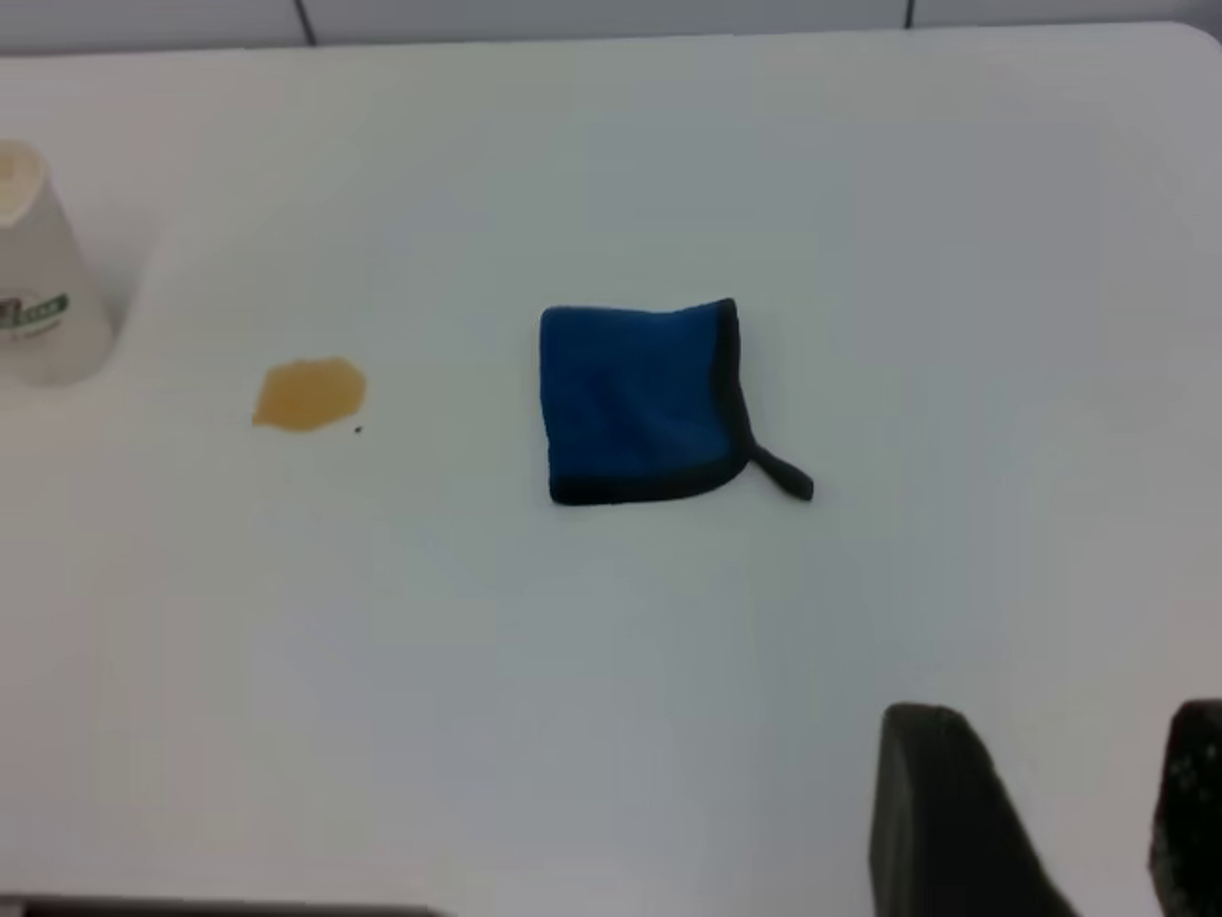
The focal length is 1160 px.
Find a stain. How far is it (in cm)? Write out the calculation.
Position in the image: (308, 392)
Opposite edges: (260, 394), (363, 394)
Size in the image = 363 - 260 = 103 px
True size ≈ 5.6 cm
Distance from the camera = focal length * true size / size in the image = 1160 * 5.6 / 103 = 63.1 cm
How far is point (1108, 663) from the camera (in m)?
0.502
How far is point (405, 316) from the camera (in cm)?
64.9
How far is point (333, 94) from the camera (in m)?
0.767
